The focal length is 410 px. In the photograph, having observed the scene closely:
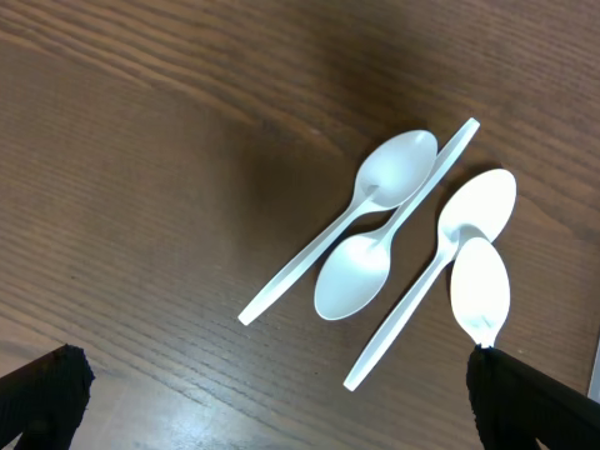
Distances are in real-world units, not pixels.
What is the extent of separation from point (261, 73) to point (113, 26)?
0.109 metres

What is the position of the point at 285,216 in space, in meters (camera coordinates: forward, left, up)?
(0.265, 0.010, 0.005)

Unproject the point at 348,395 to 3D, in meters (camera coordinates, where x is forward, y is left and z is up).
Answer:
(0.255, -0.030, -0.107)

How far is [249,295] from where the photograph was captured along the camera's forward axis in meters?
0.258

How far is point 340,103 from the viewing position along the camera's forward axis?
27.7cm

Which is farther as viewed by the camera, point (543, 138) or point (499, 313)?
point (543, 138)

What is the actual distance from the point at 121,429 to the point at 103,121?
19.8 centimetres

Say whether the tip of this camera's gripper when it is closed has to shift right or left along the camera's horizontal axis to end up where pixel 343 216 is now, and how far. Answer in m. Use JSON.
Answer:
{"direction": "right", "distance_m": 0.034}

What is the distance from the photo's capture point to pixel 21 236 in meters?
0.251

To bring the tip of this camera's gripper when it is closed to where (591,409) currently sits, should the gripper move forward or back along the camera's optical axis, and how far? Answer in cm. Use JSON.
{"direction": "back", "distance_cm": 2.8}

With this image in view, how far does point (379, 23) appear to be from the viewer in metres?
0.286

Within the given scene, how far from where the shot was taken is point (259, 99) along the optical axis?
27.3cm

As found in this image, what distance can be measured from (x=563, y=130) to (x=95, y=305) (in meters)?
0.332

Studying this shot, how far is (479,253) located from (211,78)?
208 mm

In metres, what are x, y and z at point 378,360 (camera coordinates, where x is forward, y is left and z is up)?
(0.259, -0.049, -0.085)

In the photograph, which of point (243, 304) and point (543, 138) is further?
point (543, 138)

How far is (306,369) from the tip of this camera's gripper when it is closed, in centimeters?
17.0

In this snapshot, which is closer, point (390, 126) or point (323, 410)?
point (323, 410)

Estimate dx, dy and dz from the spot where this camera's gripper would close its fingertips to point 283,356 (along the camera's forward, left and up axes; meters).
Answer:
(0.160, 0.004, -0.049)

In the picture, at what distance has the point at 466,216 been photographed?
0.264 meters

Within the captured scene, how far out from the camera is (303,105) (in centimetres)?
27.5

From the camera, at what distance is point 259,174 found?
0.877 ft

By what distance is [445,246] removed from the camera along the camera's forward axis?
0.265 meters

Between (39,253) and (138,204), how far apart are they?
2.78 inches

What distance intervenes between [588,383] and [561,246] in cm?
8.7
